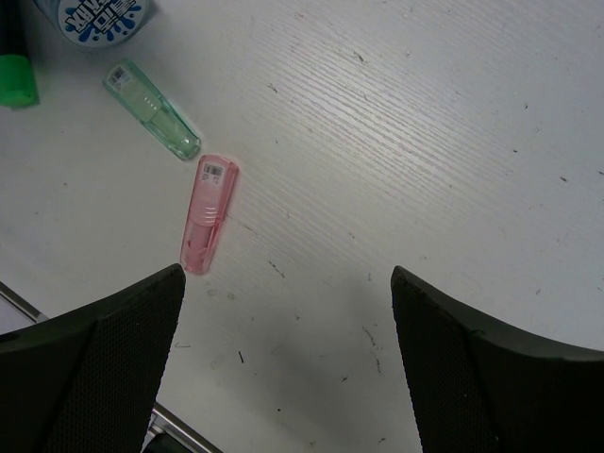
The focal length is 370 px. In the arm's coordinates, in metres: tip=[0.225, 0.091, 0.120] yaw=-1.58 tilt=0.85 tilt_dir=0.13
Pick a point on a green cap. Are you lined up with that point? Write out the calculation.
Green cap: at (17, 82)
Going straight down, the gripper lands at: (316, 248)
Error right in the picture ≈ -0.220 m
Error up in the picture ≈ 0.118 m
Picture right, in the arm's axes = (cos(yaw), sin(yaw)) = (cos(-1.58), sin(-1.58)) = (-0.009, -1.000)
Picture up, in the arm's axes = (-sin(yaw), cos(yaw)) = (1.000, -0.009)
Move = error right * picture right + error up * picture up = -0.220 * (-0.009, -1.000) + 0.118 * (1.000, -0.009) = (0.120, 0.219) m
Goal = tip + move = (0.225, 0.091) + (0.120, 0.219) = (0.345, 0.310) m
Length of the move = sqrt(0.120^2 + 0.219^2) = 0.250 m
Lined up (within 0.02 m)? 0.250 >= 0.02, so no
